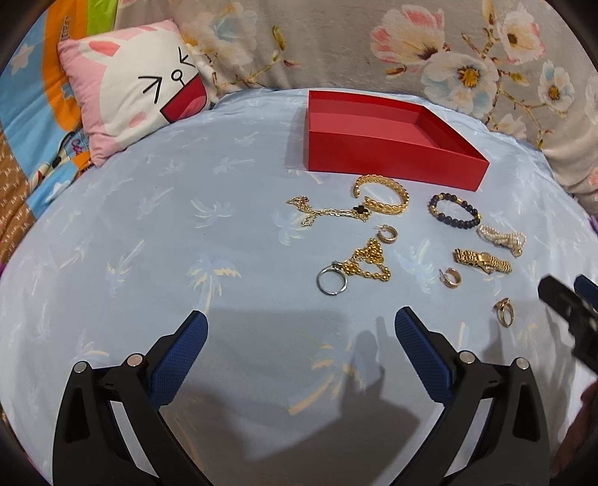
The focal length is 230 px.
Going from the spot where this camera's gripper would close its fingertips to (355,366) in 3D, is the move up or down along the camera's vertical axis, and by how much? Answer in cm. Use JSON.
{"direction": "down", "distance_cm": 3.5}

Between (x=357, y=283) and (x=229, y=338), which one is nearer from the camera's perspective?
(x=229, y=338)

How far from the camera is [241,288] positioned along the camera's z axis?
147 millimetres

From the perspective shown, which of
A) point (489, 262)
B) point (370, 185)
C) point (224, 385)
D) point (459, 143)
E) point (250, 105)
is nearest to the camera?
point (224, 385)

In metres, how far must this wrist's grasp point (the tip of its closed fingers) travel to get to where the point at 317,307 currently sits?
0.016

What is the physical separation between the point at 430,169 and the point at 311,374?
251 mm

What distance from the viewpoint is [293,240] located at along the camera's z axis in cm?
17.8

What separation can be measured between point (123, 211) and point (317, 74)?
1.727 feet

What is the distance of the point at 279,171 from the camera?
25.1 centimetres

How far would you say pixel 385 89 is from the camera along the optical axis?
1.516ft

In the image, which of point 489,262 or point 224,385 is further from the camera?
point 489,262

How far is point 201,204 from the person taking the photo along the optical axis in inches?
8.16

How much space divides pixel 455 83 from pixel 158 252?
687 millimetres

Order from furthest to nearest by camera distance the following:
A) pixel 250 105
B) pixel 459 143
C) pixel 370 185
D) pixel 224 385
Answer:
pixel 250 105 > pixel 459 143 > pixel 370 185 > pixel 224 385

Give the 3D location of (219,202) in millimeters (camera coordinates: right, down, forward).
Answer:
(-77, -39, 209)

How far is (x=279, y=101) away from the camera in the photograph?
415 mm

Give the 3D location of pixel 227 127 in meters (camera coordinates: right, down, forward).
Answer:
(-0.127, -0.205, 0.358)

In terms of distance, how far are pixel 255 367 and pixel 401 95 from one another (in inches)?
24.31

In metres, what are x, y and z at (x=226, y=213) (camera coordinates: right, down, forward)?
(-0.065, -0.026, 0.198)

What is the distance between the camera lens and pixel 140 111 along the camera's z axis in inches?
12.97

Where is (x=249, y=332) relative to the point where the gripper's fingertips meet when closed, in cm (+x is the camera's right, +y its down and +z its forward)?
(-2.9, 1.8, -0.4)

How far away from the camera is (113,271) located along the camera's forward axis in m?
0.148

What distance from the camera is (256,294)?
0.145 meters

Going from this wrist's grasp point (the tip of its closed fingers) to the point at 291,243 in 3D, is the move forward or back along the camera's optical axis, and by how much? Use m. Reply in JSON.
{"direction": "forward", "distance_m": 0.045}

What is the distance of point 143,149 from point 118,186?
0.414ft

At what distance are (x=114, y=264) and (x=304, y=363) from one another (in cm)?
17.6

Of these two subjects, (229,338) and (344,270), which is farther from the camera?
(344,270)
